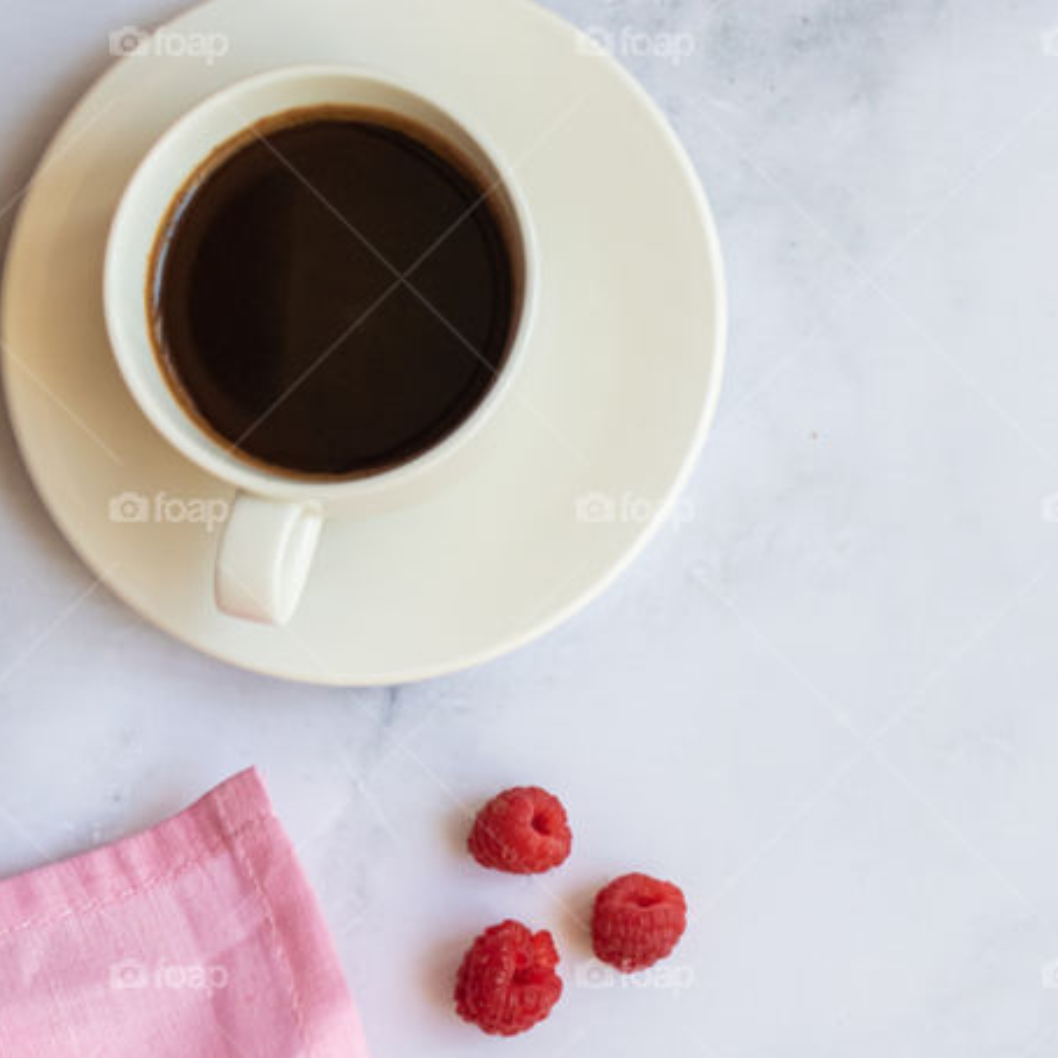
- true width of the white coffee cup: 3in
- depth reading for the white coffee cup: 23in
- the white saucer z-depth: 24in
